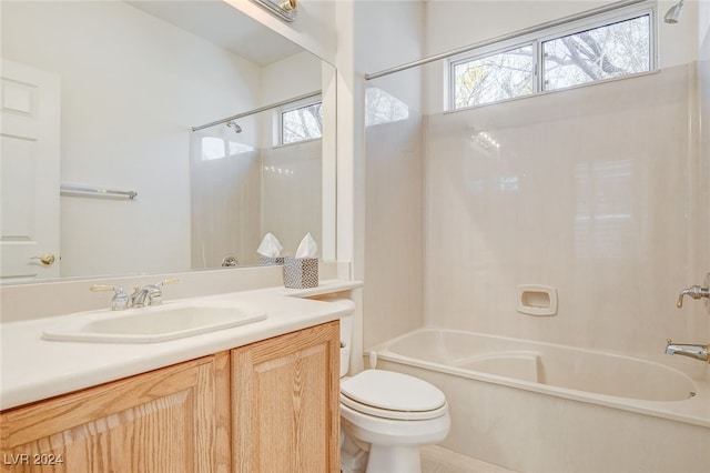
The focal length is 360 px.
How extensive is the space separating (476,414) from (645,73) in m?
2.08

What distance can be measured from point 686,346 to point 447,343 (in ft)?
4.31

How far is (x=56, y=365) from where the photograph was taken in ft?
2.04

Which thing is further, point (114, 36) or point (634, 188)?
point (634, 188)

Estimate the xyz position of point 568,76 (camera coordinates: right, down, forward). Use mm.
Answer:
(1368, -1027, 2311)

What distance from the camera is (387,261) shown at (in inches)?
92.3

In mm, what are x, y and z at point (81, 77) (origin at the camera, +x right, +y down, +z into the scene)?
(-830, -483, 1095)

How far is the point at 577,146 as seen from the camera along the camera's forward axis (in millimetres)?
2219

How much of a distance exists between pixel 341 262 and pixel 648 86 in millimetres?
1983

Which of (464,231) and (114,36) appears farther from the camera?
(464,231)

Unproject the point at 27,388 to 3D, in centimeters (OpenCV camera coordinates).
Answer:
(-49, 23, 54)

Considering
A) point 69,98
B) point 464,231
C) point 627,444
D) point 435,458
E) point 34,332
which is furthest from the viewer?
point 464,231

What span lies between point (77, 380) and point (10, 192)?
0.67 m

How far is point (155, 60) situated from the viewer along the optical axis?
4.17 feet

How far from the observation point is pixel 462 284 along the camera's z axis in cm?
261

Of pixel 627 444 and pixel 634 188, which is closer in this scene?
pixel 627 444

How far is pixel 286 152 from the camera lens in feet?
6.02

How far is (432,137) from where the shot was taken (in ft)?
9.01

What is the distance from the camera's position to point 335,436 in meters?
1.13

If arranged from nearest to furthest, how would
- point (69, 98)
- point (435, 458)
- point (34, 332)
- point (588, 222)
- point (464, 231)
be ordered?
point (34, 332) < point (69, 98) < point (435, 458) < point (588, 222) < point (464, 231)

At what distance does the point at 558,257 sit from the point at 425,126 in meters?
1.32

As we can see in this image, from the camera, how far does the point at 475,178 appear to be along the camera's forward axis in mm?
2580

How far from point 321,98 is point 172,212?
106 centimetres
